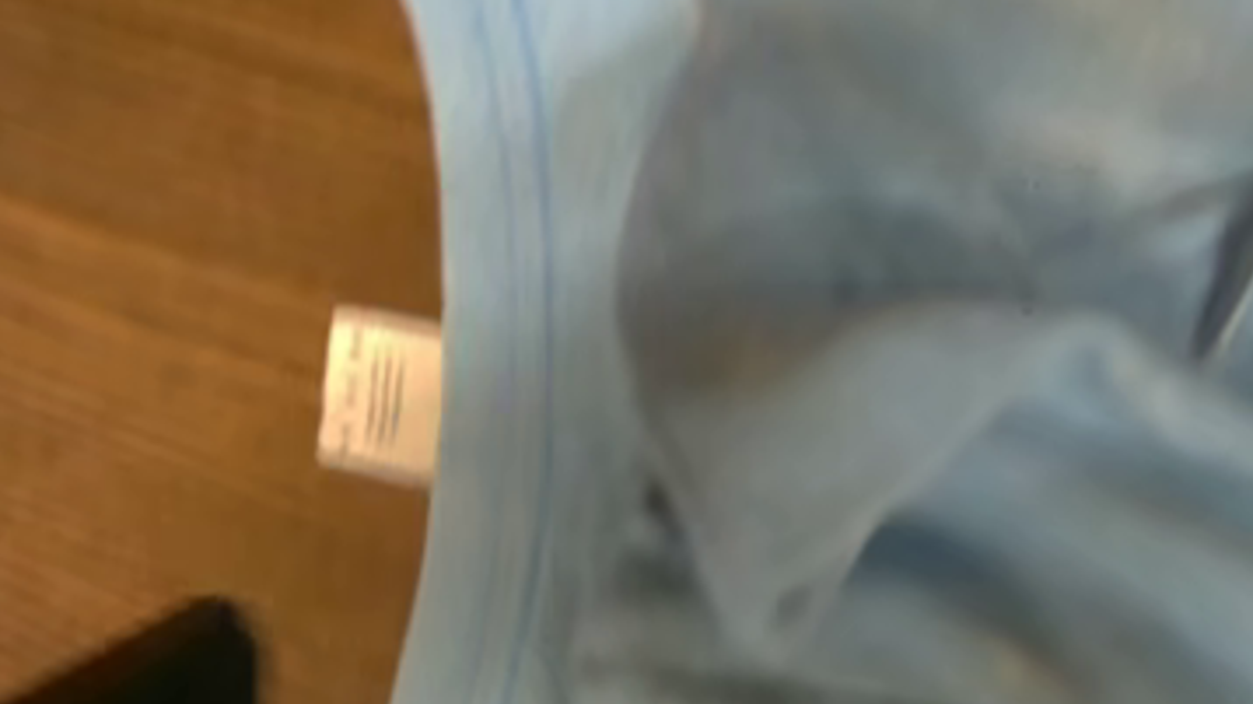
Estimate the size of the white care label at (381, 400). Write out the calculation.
True span ~ 2.9 cm
Opposite edges: (375, 475), (390, 314)
Span in pixels = sqrt((390 - 375)**2 + (475 - 314)**2) = 162 px
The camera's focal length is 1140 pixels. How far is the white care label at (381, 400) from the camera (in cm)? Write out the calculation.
Depth = focal length * true span / span in pixels = 1140 * 2.9 / 162 = 20.4 cm
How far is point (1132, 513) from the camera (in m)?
0.167
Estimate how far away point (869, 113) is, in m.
0.174
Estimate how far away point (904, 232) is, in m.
0.175
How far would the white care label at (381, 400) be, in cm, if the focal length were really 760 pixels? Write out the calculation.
Depth = focal length * true span / span in pixels = 760 * 2.9 / 162 = 13.6 cm
